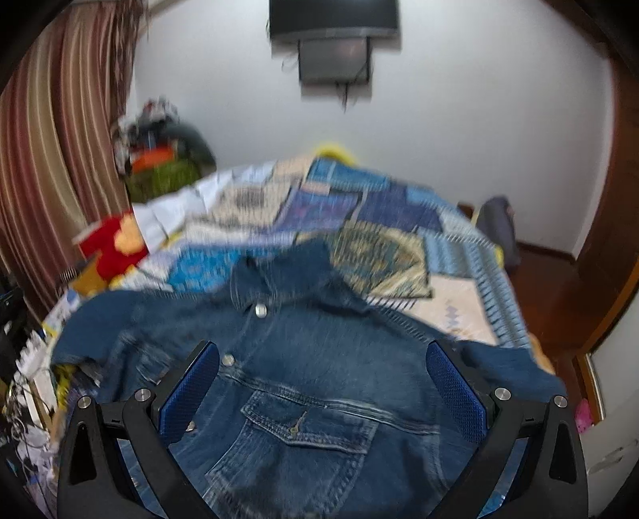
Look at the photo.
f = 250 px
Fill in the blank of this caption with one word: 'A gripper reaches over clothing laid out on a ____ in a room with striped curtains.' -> bed
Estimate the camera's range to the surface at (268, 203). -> 66.8 cm
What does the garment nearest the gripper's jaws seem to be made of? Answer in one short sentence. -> It seems to be made of denim.
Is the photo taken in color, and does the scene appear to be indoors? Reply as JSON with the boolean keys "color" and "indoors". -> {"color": true, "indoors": true}
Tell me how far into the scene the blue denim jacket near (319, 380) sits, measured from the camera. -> 25.1 cm
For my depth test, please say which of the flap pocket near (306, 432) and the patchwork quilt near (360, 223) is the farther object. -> the patchwork quilt
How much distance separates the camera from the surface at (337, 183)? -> 72.1 cm
